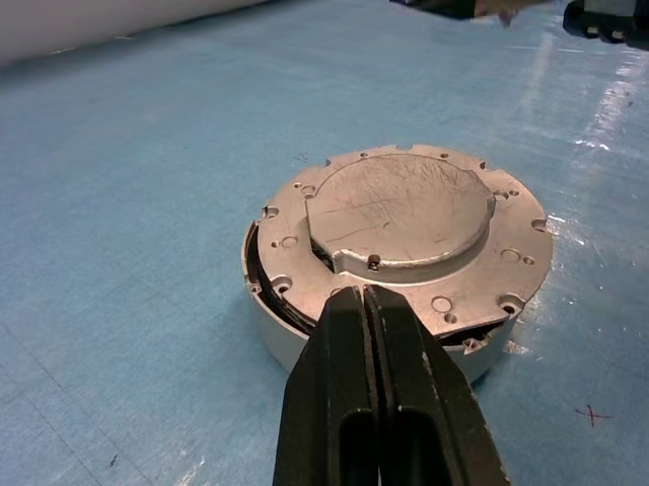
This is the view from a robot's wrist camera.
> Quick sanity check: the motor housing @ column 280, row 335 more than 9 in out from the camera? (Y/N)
N
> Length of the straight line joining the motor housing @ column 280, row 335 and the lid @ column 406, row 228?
About 1.9 in apart.
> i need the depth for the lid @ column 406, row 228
About 4.8 in.
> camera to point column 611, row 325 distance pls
Close to 5.7 in.
